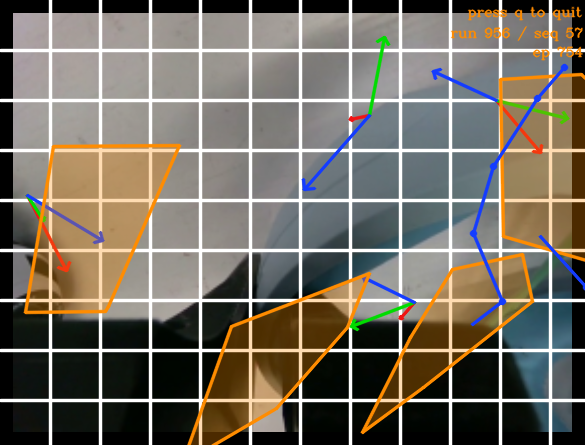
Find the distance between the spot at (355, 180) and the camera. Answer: 7.1 cm.
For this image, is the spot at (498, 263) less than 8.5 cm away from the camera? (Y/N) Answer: N.
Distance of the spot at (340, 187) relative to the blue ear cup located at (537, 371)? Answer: 14.8 cm.
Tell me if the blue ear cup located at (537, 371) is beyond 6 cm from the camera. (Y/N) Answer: Y.
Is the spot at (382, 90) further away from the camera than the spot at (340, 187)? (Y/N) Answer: Y.
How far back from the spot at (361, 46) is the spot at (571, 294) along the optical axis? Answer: 2.4 cm.
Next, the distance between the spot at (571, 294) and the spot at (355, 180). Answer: 16.0 cm.
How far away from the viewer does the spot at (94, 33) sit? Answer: 15.5 cm.
